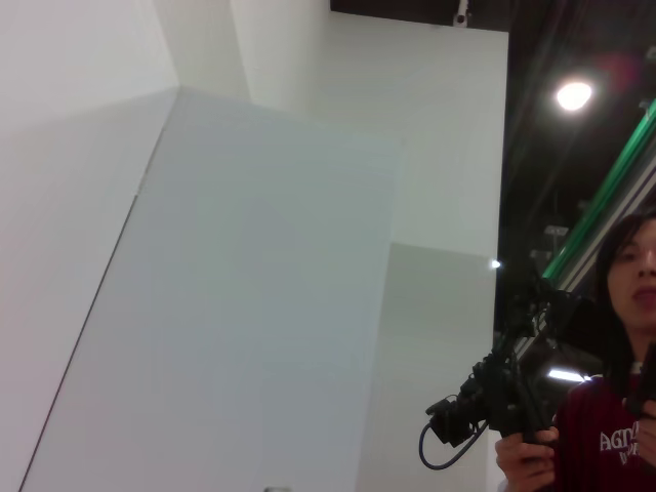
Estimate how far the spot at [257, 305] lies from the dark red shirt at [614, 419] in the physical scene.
approximately 0.60 m
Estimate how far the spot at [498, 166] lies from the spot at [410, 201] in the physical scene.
approximately 0.33 m
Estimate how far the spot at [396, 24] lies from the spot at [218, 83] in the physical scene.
approximately 1.46 m
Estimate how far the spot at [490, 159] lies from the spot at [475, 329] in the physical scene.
approximately 0.63 m
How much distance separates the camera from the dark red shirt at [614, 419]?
approximately 1.00 m
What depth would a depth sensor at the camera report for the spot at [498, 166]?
approximately 2.14 m
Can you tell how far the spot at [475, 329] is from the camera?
approximately 1.86 m
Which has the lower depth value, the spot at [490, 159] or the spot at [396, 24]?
the spot at [490, 159]
